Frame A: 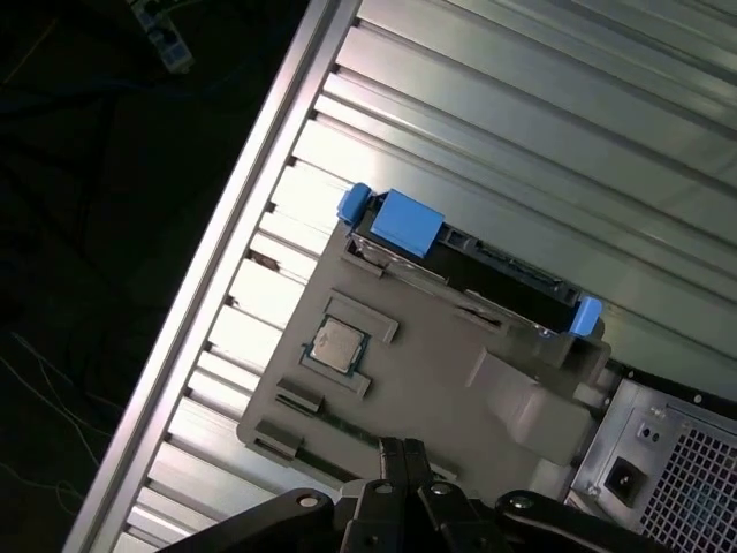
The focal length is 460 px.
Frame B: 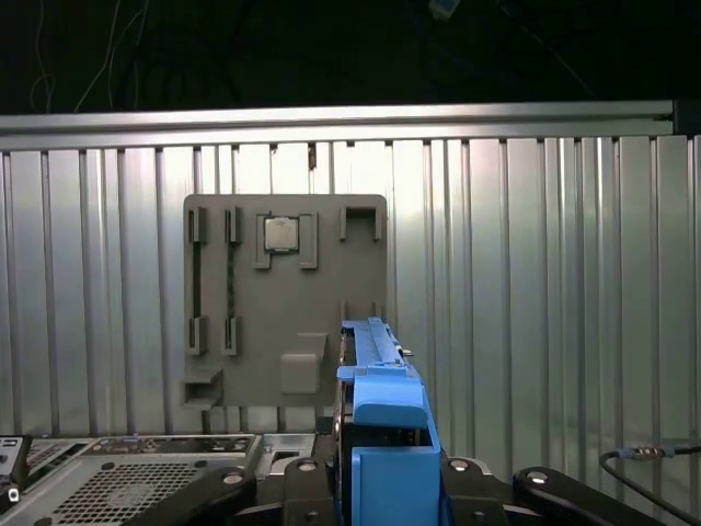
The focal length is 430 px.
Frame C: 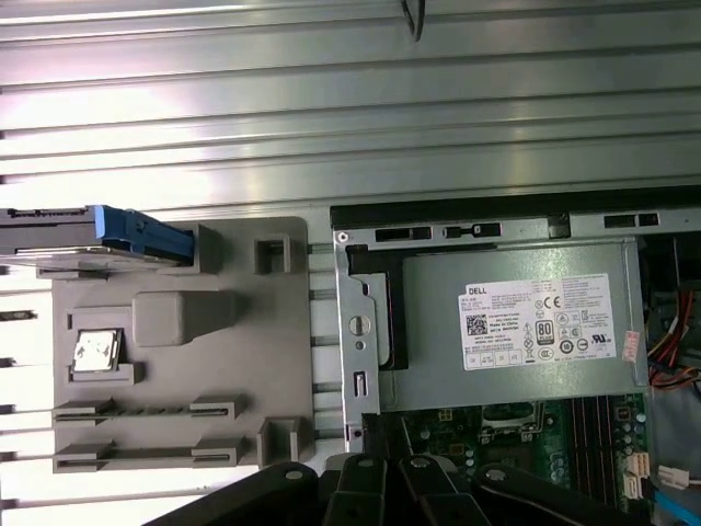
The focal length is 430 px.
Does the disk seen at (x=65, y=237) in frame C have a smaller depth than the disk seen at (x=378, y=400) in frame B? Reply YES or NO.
NO
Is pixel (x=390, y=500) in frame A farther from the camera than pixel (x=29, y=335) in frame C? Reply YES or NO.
NO
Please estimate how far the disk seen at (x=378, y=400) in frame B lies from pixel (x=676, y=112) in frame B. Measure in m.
0.520
